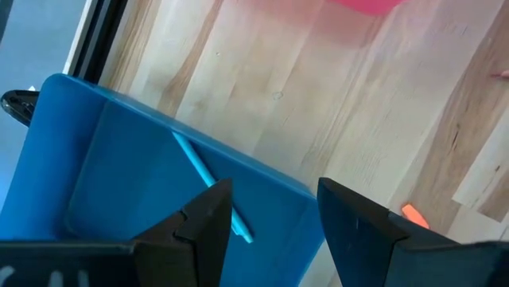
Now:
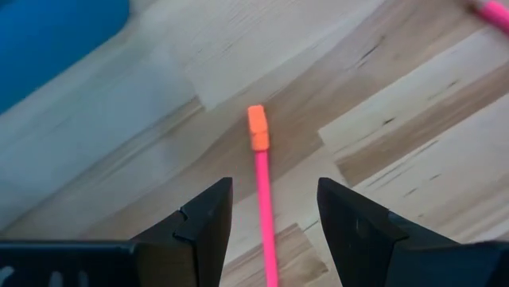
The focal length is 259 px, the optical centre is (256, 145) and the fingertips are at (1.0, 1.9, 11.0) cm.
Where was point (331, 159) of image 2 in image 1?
[473, 210]
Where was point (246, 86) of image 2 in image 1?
[392, 195]
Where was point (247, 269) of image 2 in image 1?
out of view
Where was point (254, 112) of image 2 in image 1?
[408, 210]
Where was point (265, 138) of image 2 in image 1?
[423, 222]
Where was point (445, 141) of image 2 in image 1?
out of view
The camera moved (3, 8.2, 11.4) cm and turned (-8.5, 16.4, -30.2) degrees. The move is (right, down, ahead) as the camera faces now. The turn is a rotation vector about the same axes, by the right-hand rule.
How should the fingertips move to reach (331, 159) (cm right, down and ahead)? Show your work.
Same point in image 1: (473, 210)
Lens distortion: small
Without the rotation = (473, 210) rotated by (8.5, -16.4, 30.2) degrees = (326, 230)
Parallax in y = 230 - 159 = 71 px
Pixels from centre = 230 - 145 = 85 px
Depth = (focal length × move down - pixels from centre × move ahead) / parallax = (259 × 8.2 - 85 × 11.4) / 71 = (2123.8 - 969) / 71 = 1154.8 / 71 = 16.3 cm
Right of the camera = (x - centre x) × depth / focal length = (331 - 256) × 16.3 / 259 = 4.7 cm
Down from the camera = (y - centre y) × depth / focal length = (159 - 145) × 16.3 / 259 = 0.9 cm
Offset = (right, down, depth) - fingertips = (4.7, 0.9, 16.3) - (1.0, 1.9, 11.0) = (3.7, -1.0, 5.3) cm
Between the fingers? no
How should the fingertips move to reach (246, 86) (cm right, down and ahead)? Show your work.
Same point in image 1: (392, 195)
Lens distortion: small
Without the rotation = (392, 195) rotated by (8.5, -16.4, 30.2) degrees = (280, 191)
Parallax in y = 191 - 86 = 105 px
Pixels from centre = 191 - 145 = 46 px
Depth = (focal length × move down - pixels from centre × move ahead) / parallax = (259 × 8.2 - 46 × 11.4) / 105 = (2123.8 - 524.4) / 105 = 1599.4 / 105 = 15.2 cm
Right of the camera = (x - centre x) × depth / focal length = (246 - 256) × 15.2 / 259 = -0.6 cm
Down from the camera = (y - centre y) × depth / focal length = (86 - 145) × 15.2 / 259 = -3.5 cm
Offset = (right, down, depth) - fingertips = (-0.6, -3.5, 15.2) - (1.0, 1.9, 11.0) = (-1.6, -5.4, 4.2) cm
Between the fingers? no
